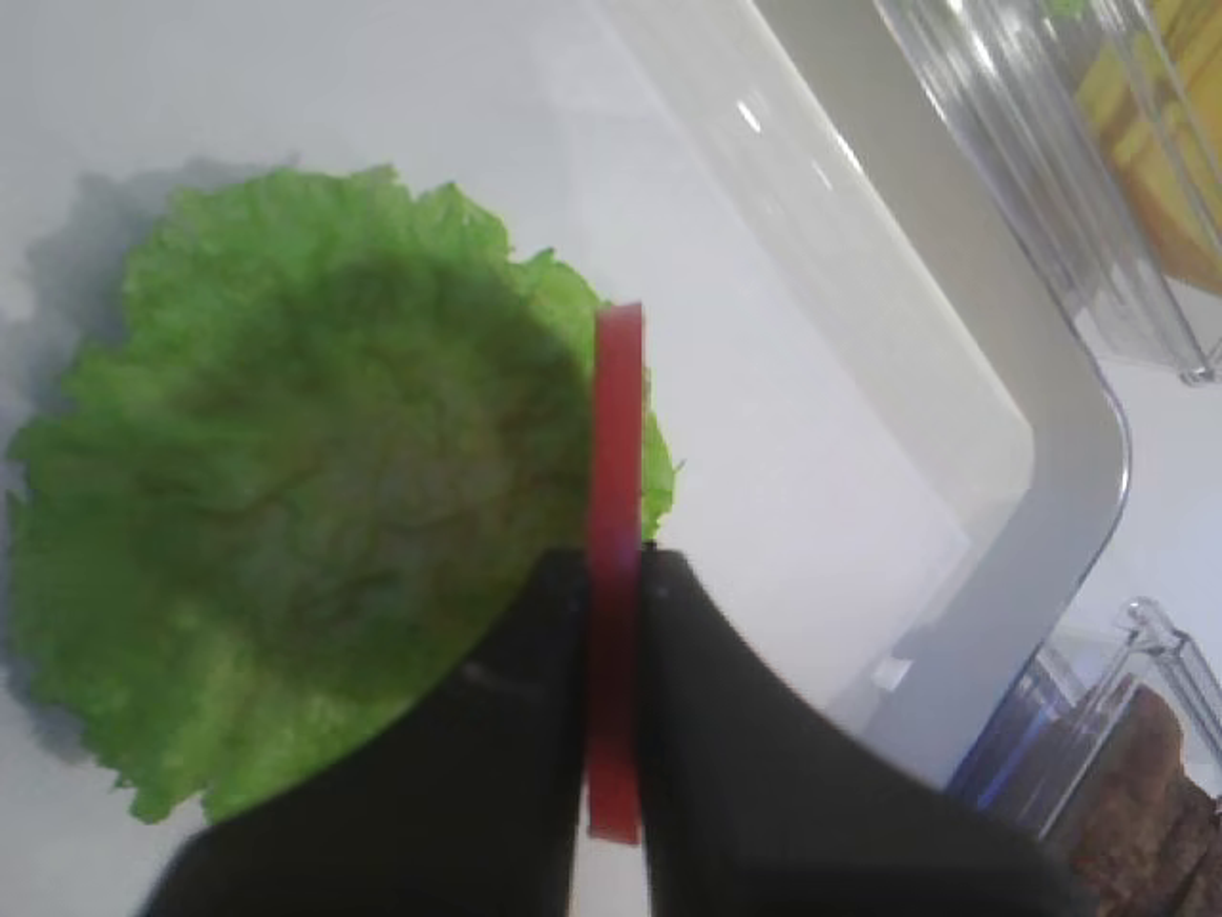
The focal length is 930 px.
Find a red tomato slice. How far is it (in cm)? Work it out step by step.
Pixel: (615, 575)
Edges: (613, 841), (615, 306)
Size in the image = sqrt((615 - 613)^2 + (841 - 306)^2) = 535 px
Physical size ≈ 6.6 cm
Distance from the camera = focal length * physical size / size in the image = 930 * 6.6 / 535 = 11.5 cm
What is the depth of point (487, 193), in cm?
19.1
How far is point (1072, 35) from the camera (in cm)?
20.3
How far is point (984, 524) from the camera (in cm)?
27.8
